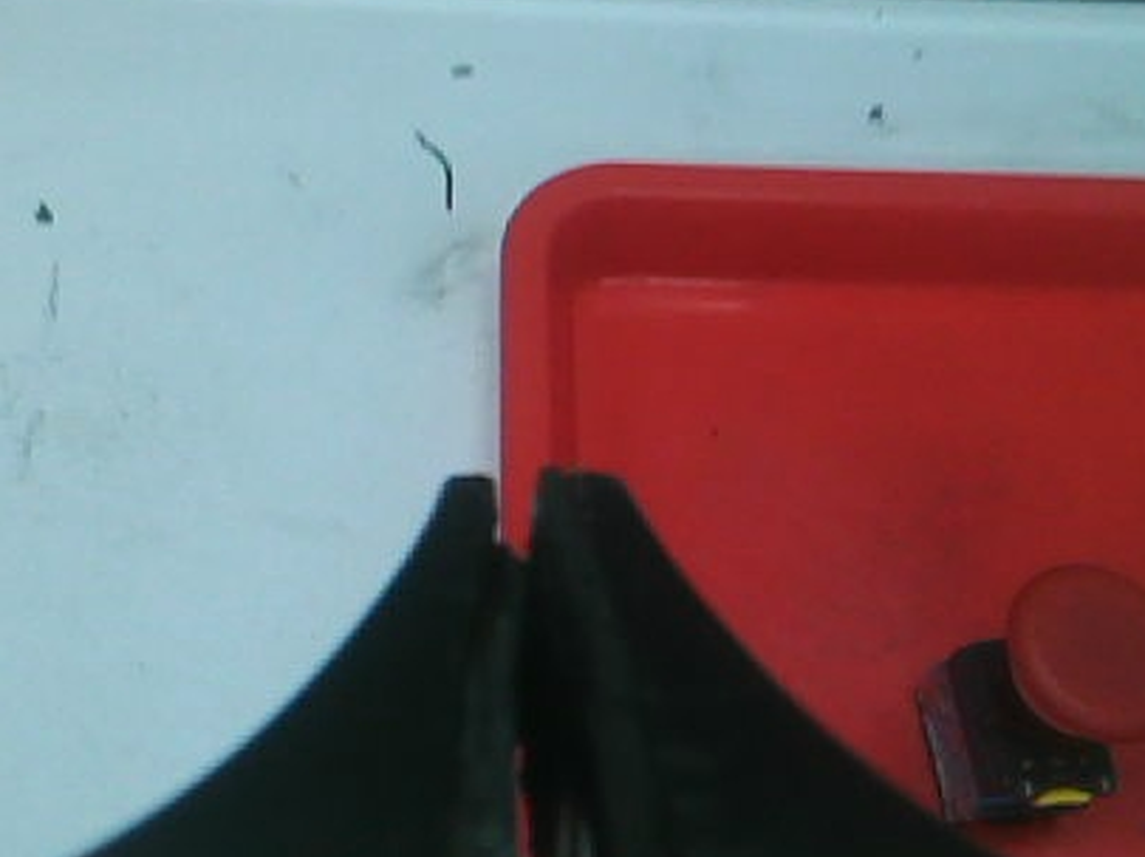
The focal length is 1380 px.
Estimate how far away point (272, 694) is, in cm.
35.4
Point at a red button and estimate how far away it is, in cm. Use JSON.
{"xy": [1058, 685], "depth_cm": 28.6}
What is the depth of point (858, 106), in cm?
49.4
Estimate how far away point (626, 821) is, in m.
0.075
